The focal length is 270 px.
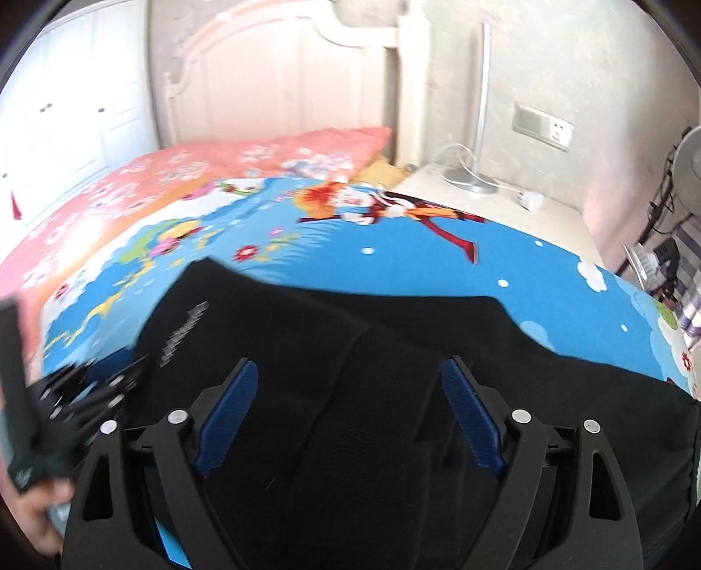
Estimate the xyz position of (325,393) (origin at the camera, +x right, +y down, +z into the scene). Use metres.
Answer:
(-0.018, 0.067, 0.171)

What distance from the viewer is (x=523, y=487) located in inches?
1.60

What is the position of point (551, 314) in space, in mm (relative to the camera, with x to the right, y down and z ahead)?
(228, 26, 249)

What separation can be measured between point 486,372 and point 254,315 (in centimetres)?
18.5

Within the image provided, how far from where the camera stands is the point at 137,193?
680mm

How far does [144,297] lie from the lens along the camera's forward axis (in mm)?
286

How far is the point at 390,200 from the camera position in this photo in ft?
1.45

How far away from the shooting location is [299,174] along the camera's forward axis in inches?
21.90

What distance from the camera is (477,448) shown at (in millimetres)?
71

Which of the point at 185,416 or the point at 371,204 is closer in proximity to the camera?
the point at 185,416

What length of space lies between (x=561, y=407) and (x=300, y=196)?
485 mm

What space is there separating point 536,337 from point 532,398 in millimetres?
91

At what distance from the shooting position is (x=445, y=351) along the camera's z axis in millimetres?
199

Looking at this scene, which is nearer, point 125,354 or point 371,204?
point 125,354

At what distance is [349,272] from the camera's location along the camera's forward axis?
0.30 metres

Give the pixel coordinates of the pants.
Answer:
(394, 350)

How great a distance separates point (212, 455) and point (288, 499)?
0.10 m

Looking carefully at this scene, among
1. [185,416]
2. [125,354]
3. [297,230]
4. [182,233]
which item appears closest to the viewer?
[185,416]
